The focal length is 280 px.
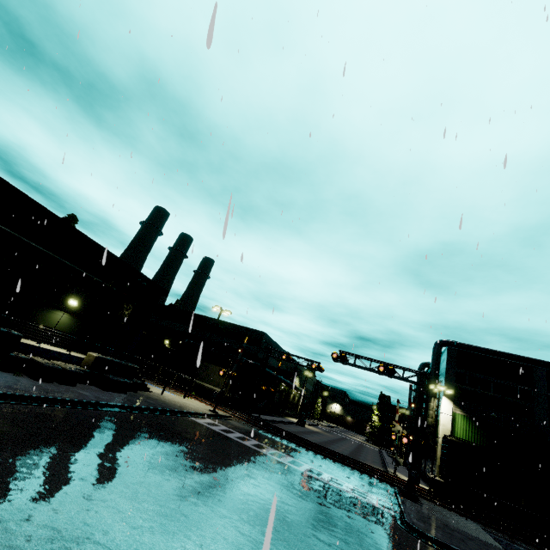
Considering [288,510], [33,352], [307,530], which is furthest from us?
[33,352]

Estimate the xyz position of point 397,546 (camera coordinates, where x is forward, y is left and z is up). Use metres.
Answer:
(10.77, -4.79, -10.61)

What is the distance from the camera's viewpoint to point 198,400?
29.8 metres

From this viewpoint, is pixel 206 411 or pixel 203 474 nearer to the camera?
pixel 203 474

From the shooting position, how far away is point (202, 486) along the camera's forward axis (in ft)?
31.6

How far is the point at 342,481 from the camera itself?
60.2ft

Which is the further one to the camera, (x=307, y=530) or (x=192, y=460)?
(x=192, y=460)

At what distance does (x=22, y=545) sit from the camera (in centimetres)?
470

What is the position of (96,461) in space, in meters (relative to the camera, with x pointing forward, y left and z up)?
(8.66, 5.61, -5.86)

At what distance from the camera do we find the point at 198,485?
9.58 m

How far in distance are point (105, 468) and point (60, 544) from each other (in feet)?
12.2

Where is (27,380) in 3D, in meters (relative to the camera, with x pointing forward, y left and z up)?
(13.70, 12.35, -5.25)

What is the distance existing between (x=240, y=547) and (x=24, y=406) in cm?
1005

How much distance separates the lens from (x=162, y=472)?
962 centimetres

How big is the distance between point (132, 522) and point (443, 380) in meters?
34.7

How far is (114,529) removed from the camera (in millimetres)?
5895

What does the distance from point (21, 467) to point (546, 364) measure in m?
43.1

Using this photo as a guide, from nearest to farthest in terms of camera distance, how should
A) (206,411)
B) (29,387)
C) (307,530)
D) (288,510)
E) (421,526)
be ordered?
(307,530)
(288,510)
(29,387)
(421,526)
(206,411)

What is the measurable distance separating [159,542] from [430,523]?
15.9 meters

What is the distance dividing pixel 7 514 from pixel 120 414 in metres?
10.5

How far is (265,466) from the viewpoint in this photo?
600 inches

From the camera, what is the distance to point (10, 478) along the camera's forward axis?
6324mm

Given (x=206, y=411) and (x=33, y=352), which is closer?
(x=33, y=352)
